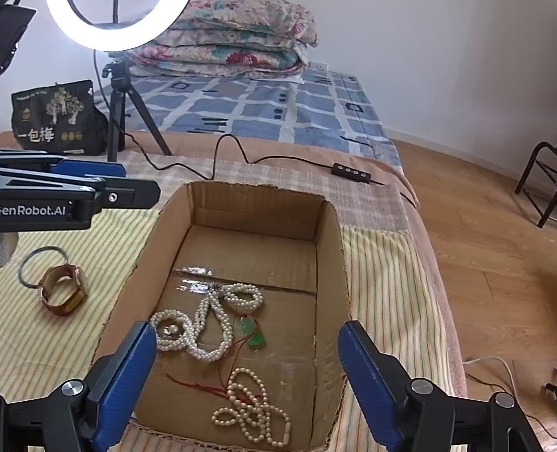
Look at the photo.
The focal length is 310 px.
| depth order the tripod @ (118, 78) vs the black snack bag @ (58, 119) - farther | the black snack bag |
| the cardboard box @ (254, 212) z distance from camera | 35.2 centimetres |
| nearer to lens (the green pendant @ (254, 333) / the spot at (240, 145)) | the green pendant @ (254, 333) |
